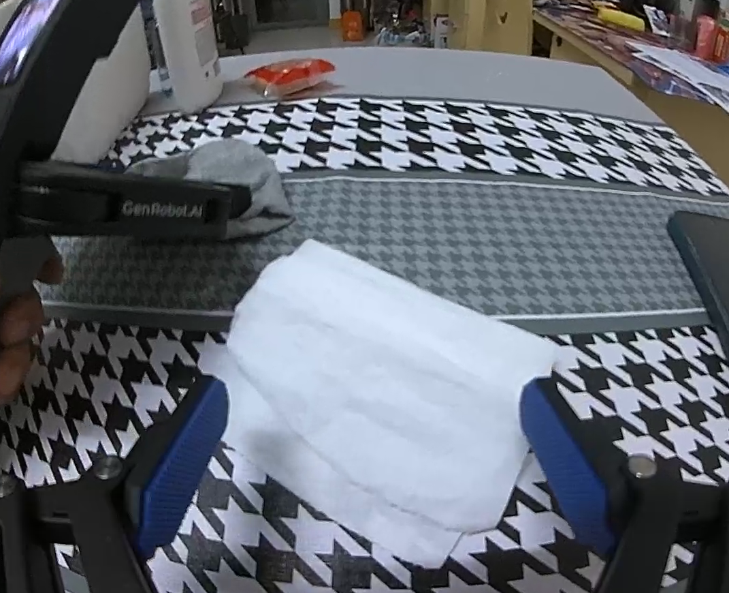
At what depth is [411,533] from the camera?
0.119 metres

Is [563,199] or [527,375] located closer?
[527,375]

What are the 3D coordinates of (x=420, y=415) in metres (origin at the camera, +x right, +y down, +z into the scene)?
(0.019, 0.040, 0.136)

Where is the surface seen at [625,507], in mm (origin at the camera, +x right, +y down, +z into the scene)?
(51, 43, 64)

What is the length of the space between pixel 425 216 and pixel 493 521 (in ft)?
0.520

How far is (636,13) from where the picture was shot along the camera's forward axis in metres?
0.770

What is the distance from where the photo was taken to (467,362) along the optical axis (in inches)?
5.63

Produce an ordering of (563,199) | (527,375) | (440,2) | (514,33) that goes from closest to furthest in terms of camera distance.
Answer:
(527,375) → (563,199) → (514,33) → (440,2)

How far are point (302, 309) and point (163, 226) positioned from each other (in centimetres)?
6.0

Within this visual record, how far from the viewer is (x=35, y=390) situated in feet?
0.495

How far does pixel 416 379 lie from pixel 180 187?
0.108 metres

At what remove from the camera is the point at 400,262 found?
0.656ft

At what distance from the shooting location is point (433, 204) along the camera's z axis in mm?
230

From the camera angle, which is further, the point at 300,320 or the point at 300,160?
the point at 300,160

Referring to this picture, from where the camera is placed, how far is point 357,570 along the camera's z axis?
113mm

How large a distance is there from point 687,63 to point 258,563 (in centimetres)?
95.8

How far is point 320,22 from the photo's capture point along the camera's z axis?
129.15 inches

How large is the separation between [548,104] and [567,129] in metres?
0.051

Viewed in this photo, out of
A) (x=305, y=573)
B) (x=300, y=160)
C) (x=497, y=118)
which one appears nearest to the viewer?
(x=305, y=573)

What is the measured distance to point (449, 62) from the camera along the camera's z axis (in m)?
0.402

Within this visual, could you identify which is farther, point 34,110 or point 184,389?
point 184,389

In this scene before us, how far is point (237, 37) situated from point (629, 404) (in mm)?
3578

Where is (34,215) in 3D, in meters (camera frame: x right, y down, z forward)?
(-0.101, -0.023, 0.096)
